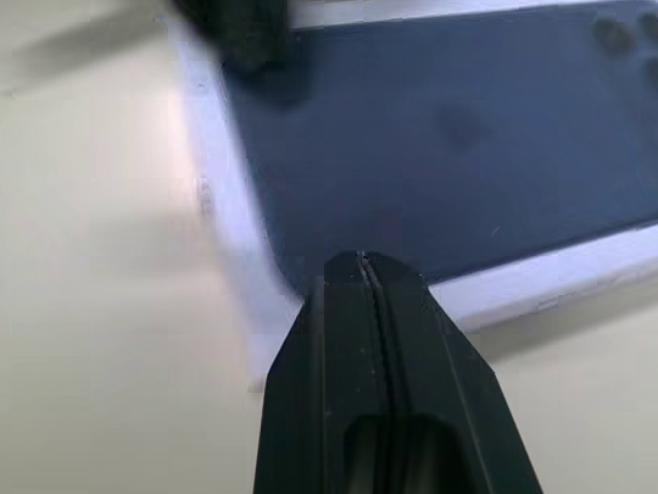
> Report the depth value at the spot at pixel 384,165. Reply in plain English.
The spot at pixel 384,165 lies at roughly 11.0 centimeters from the camera.
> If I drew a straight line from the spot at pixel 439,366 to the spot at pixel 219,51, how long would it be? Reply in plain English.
The vector from the spot at pixel 439,366 to the spot at pixel 219,51 has a length of 8.5 centimeters.
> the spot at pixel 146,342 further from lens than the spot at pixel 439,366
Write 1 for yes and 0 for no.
1
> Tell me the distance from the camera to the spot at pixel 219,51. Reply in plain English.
Relative to the camera, the spot at pixel 219,51 sits at a depth of 10.9 centimeters.
